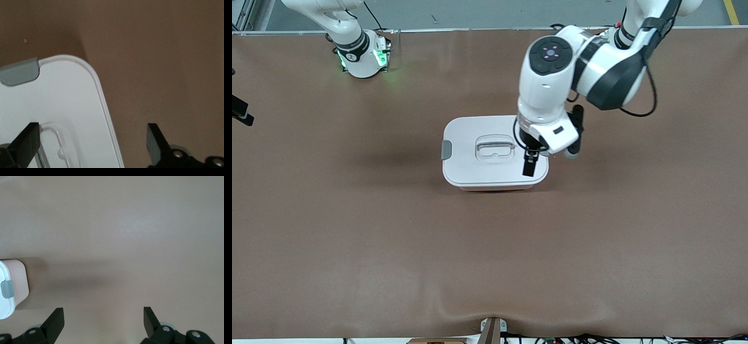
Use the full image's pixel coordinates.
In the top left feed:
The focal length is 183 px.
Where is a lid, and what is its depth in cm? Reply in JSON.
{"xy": [61, 89], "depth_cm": 29.7}
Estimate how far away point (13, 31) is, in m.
0.423
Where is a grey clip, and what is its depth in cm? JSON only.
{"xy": [18, 71], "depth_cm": 28.2}
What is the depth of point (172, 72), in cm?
45.9
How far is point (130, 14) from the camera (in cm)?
43.7
